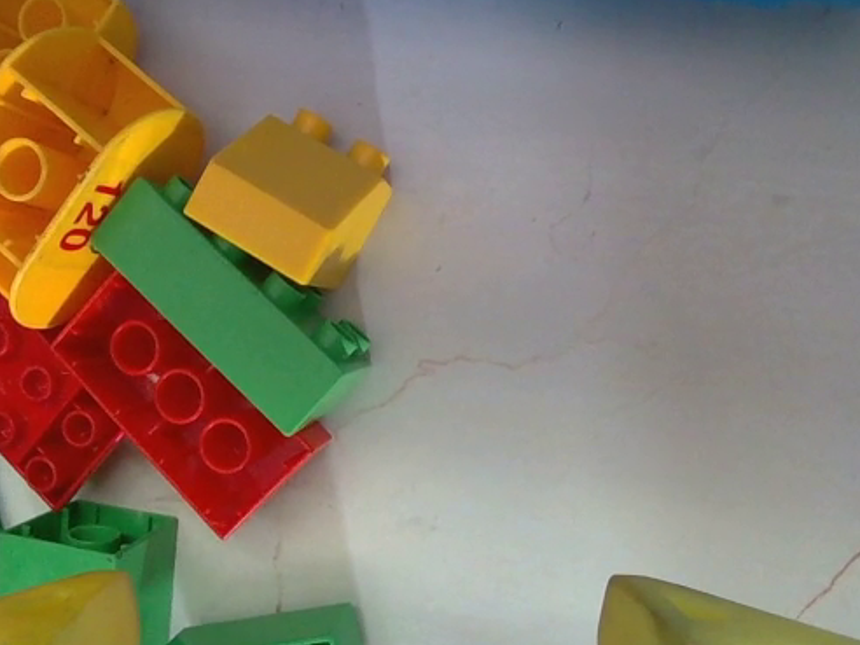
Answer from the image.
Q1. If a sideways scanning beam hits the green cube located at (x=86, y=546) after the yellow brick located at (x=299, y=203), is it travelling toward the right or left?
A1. left

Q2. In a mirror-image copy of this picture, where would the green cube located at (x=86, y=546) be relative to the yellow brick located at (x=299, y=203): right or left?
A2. right

